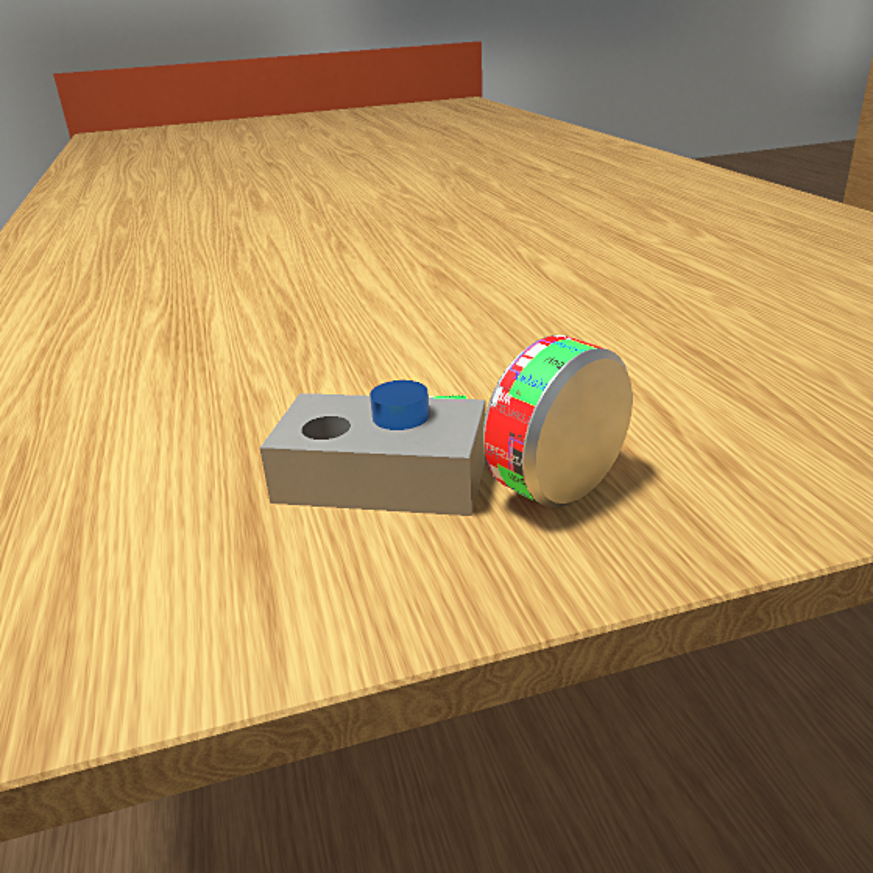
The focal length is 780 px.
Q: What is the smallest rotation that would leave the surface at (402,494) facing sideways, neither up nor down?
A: ~0°
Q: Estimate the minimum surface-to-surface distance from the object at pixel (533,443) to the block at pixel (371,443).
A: ~6mm
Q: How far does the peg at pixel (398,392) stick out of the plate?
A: ~15mm
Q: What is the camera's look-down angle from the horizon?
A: ~30°
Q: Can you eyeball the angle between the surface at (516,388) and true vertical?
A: ~44°
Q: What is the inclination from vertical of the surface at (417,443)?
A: ~90°
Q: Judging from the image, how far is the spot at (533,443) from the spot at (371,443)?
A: ~89mm
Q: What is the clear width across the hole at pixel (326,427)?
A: ~27mm
